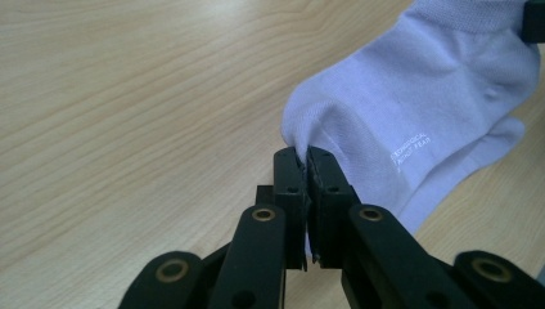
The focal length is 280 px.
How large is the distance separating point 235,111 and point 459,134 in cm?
13.9

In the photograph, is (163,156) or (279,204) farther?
(163,156)

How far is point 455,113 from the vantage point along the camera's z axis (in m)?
0.161

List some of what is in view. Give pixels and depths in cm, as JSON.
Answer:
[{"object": "sock", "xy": [397, 110], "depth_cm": 16.1}]

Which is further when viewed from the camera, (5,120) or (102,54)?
(102,54)

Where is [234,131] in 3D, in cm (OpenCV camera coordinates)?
(-2.5, -1.5, 18.4)

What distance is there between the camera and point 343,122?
0.116 meters

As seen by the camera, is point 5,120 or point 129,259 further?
point 5,120

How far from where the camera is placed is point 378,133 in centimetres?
15.1

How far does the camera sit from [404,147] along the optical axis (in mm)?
158

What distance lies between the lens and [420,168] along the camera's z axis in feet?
0.532

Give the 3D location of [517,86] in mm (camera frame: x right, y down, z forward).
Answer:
(138, -38, 156)

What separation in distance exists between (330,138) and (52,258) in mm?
150

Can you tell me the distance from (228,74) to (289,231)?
154 millimetres

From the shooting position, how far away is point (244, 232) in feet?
0.217

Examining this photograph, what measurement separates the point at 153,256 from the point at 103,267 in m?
0.025

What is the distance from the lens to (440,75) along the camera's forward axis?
0.505ft

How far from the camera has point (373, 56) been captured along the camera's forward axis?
0.515ft
